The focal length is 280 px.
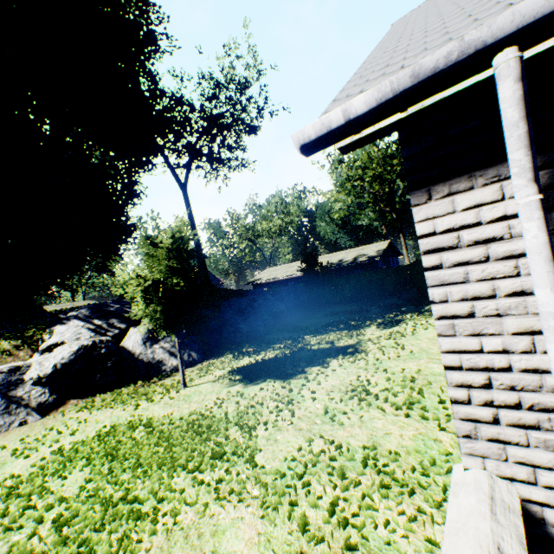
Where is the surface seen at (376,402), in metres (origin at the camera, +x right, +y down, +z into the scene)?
(1.73, 2.18, 4.80)

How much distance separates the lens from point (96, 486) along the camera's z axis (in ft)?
13.0

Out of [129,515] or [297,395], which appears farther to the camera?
[297,395]

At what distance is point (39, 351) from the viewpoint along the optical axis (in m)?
9.59

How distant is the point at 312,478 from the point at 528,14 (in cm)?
425

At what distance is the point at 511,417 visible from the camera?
1.75 metres

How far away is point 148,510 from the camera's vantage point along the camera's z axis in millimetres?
3367

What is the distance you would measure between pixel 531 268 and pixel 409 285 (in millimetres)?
22382

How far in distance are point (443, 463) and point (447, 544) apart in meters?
2.04

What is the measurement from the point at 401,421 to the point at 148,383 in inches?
316

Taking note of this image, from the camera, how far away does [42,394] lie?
26.5 ft

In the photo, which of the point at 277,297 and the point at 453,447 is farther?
the point at 277,297

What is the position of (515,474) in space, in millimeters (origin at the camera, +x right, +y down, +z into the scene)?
(1512, 1254, 1756)

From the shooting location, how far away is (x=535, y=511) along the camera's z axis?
1.71m

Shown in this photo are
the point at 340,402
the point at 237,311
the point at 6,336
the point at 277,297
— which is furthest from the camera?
the point at 277,297

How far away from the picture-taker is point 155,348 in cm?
1025

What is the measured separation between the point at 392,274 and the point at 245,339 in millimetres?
14652

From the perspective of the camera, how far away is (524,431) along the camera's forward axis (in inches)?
67.5

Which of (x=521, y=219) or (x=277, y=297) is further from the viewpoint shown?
(x=277, y=297)

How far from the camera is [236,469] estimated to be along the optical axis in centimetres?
384

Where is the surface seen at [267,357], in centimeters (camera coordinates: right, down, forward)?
(-32, 284, 970)

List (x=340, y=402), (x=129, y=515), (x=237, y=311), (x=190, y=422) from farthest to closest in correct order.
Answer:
(x=237, y=311)
(x=190, y=422)
(x=340, y=402)
(x=129, y=515)

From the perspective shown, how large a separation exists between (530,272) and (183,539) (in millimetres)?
3831
